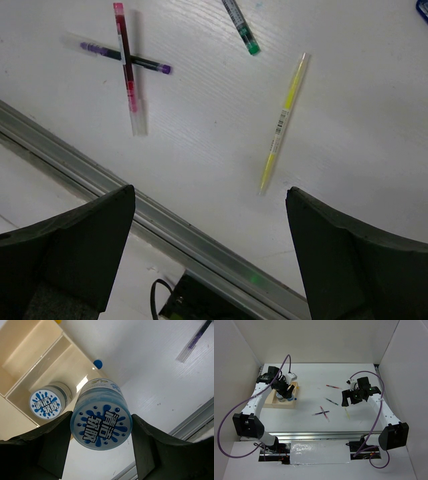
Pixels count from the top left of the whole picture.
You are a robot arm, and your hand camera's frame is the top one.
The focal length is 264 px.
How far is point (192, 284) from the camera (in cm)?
36.5
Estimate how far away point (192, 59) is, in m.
0.273
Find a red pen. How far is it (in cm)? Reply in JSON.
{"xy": [127, 67], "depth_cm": 28.2}
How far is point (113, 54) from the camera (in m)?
0.293
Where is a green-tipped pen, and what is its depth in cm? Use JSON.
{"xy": [241, 27], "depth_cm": 24.3}
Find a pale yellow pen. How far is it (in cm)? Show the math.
Pixel: (284, 123)
Endpoints: (260, 194), (306, 53)
Size in the image = sqrt((306 - 260)^2 + (194 - 53)^2) = 148 px
Real size ≈ 15.1 cm
Distance = focal length * real size / size in the image = 264 * 15.1 / 148 = 26.9 cm
